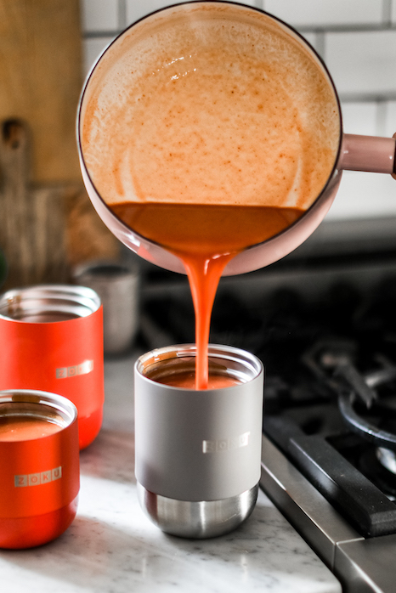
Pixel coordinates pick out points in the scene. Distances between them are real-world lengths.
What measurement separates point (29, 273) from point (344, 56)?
0.57 m

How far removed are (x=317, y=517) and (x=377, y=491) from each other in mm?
57

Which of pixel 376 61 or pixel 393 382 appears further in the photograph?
pixel 376 61

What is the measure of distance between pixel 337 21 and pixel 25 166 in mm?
512

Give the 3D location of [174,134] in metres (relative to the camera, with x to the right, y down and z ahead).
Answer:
(-0.02, -0.15, 0.75)

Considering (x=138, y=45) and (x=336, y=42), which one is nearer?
(x=138, y=45)

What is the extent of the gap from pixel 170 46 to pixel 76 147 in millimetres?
412

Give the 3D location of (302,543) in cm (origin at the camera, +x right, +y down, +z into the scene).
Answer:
(9, 21, 68)

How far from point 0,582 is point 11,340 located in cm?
26

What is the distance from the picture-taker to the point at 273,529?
0.70 metres

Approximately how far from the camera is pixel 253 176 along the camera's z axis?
0.74m

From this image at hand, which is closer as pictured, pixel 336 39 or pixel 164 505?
pixel 164 505

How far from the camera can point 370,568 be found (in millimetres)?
598

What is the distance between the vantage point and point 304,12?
1.20m

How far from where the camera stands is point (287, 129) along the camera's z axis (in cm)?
73

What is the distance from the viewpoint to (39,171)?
3.64 ft

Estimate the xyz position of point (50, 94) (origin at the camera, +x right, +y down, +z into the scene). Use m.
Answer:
(-0.20, -0.27, 1.09)

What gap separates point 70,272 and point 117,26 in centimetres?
34

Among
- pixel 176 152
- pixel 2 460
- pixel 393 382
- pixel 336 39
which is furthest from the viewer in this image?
pixel 336 39

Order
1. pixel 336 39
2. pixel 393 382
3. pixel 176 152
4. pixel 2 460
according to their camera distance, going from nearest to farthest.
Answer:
pixel 2 460, pixel 176 152, pixel 393 382, pixel 336 39

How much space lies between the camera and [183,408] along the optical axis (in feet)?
2.11

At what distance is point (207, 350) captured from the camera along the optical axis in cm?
72

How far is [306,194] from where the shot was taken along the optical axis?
72 centimetres
